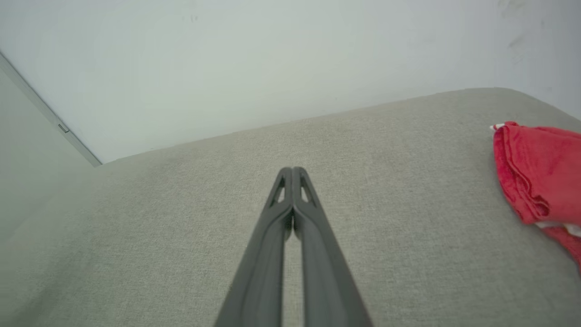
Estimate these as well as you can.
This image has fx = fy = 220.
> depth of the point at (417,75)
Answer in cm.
It's roughly 57.0 cm from the lens.
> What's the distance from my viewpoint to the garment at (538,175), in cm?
It's roughly 20.0 cm from the lens.
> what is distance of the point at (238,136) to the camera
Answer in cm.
Estimated at 50.2 cm.
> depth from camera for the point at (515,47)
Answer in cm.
I'd say 50.7 cm.
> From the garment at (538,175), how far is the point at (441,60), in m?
Close to 0.456 m.
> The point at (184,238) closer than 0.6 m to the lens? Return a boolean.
True
